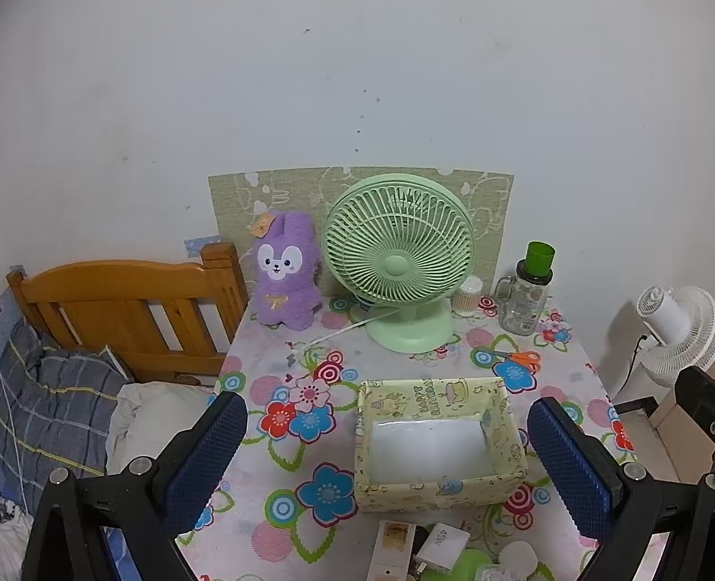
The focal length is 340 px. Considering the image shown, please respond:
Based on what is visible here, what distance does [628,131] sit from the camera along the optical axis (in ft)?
1.583

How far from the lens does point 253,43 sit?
446mm

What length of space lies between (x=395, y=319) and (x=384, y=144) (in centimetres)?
32.6

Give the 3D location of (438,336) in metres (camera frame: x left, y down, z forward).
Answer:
(-0.152, 0.086, 0.615)

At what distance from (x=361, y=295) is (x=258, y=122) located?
0.362 meters

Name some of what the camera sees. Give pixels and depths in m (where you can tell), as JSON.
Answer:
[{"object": "white charger", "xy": [443, 546], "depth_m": 0.299}, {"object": "purple plush rabbit", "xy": [282, 270], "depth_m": 0.611}, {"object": "green-lidded glass jar", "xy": [527, 292]}, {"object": "long white power strip", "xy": [388, 565], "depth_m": 0.287}, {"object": "yellow-green patterned box", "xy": [438, 444], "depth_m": 0.439}, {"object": "green desk fan", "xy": [400, 264], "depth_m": 0.443}]

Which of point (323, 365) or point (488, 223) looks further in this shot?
point (488, 223)

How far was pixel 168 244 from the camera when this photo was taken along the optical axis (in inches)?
26.83

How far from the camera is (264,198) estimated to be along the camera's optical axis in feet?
2.048

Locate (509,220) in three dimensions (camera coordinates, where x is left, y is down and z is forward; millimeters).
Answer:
(-311, -147, 634)

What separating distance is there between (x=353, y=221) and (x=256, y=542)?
17.35 inches

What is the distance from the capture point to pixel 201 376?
2.886ft

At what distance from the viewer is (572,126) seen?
1.646 ft

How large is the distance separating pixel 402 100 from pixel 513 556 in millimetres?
698

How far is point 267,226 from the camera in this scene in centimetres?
61.4

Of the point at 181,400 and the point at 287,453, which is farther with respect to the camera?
the point at 181,400

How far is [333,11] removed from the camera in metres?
0.416

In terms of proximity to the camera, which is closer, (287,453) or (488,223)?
(287,453)
